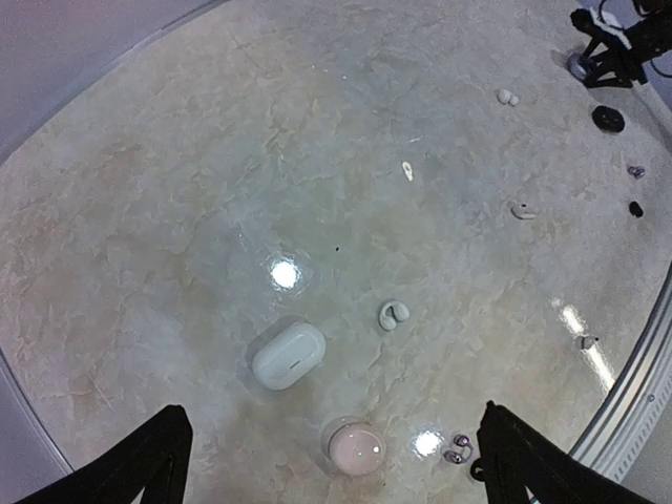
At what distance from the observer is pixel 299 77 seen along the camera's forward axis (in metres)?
0.362

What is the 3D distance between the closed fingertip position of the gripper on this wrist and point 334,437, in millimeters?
218

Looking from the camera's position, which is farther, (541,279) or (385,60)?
(385,60)

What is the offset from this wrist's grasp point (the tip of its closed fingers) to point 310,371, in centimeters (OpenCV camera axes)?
(-2.0, 5.6, 20.8)

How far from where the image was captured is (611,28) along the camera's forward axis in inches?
13.26

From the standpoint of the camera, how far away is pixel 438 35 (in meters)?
0.406

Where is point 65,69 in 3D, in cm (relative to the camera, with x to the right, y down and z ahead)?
(-31.6, -20.9, 30.4)

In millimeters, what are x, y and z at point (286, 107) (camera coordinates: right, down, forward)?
(-49, -145, 352)

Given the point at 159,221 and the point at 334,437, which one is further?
the point at 159,221

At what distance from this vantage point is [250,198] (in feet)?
1.070

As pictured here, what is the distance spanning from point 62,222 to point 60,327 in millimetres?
107

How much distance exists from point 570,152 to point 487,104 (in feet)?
0.449

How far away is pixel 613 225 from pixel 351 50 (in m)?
0.412

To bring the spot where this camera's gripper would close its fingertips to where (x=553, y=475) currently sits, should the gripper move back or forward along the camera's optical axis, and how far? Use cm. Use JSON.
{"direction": "back", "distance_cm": 3.8}

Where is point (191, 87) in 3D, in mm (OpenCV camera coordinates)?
(-155, -175, 344)

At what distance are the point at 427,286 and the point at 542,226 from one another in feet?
0.543

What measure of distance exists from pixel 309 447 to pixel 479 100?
42.4 cm

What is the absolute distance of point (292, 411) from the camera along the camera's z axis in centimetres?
29.0

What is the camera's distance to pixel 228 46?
362 millimetres

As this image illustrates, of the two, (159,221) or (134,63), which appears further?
(134,63)

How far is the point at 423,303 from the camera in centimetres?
32.6

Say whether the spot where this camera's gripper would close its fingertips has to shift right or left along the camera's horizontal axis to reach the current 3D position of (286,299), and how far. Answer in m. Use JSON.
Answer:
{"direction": "left", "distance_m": 0.042}

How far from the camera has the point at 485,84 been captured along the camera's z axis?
1.301 ft

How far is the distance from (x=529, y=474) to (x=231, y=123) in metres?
0.363

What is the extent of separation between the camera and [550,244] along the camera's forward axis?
359mm
